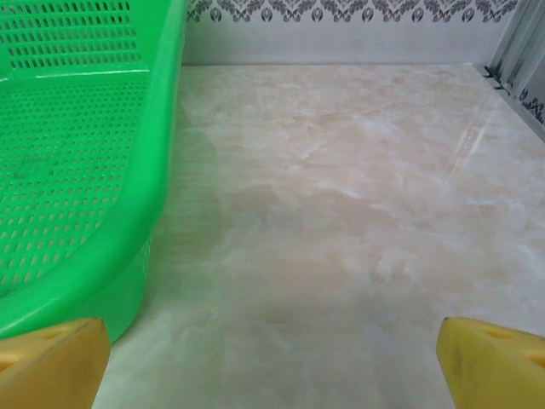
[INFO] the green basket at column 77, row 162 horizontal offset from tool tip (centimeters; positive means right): -15.4
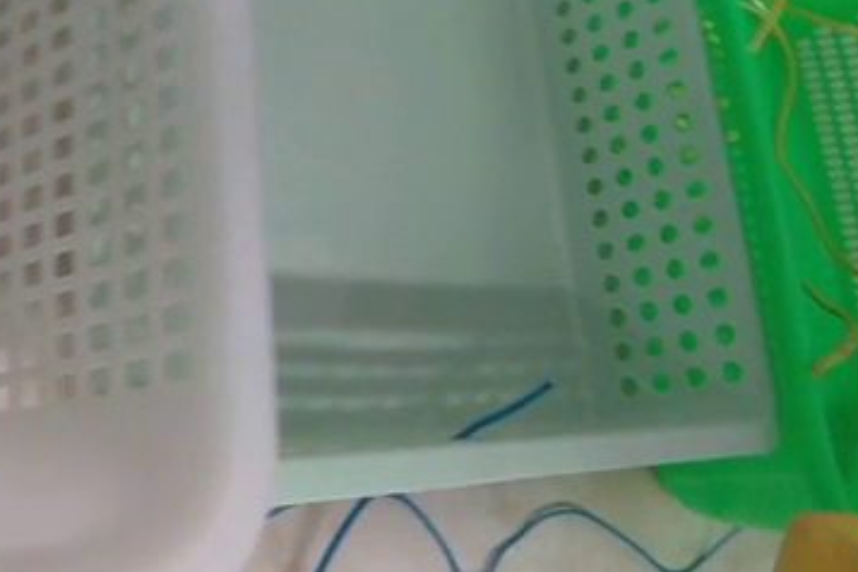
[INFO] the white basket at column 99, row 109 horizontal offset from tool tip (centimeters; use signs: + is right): -5.2
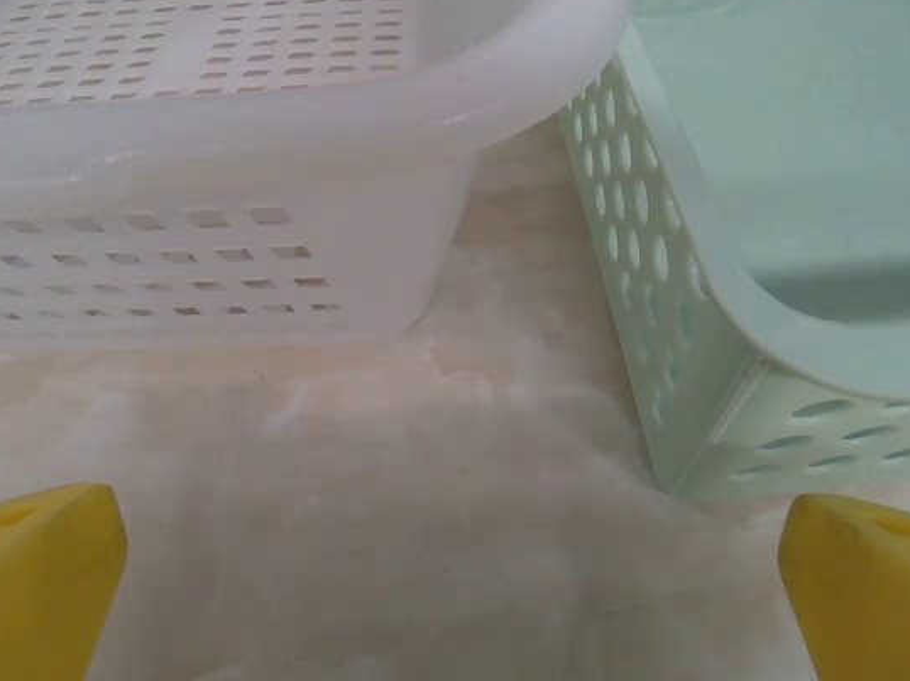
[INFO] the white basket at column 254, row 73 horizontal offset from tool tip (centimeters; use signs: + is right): -7.4
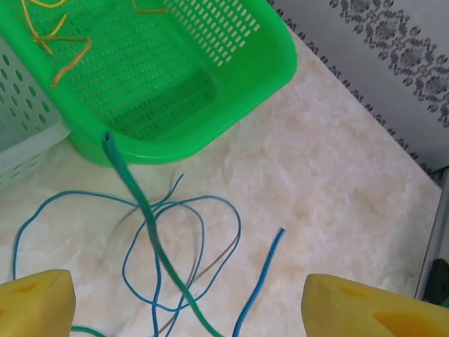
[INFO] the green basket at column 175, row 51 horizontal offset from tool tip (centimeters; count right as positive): -1.6
